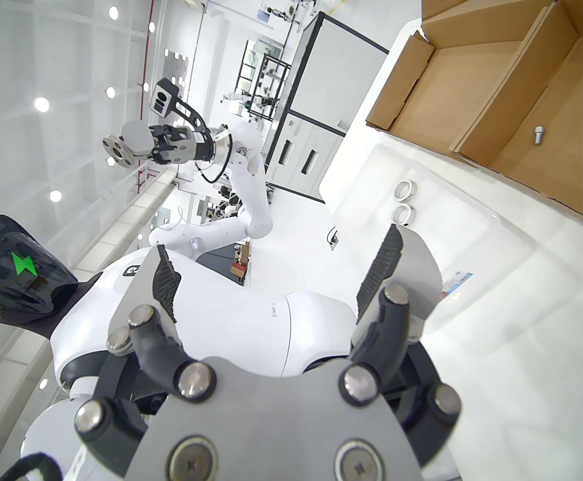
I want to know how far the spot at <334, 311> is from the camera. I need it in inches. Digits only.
21.0
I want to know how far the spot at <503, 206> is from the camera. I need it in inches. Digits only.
10.8
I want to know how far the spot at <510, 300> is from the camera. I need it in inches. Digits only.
9.5
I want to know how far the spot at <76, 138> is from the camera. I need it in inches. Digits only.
175.2
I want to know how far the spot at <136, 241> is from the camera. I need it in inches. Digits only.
249.9
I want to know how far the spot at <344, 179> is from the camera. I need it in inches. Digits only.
29.7
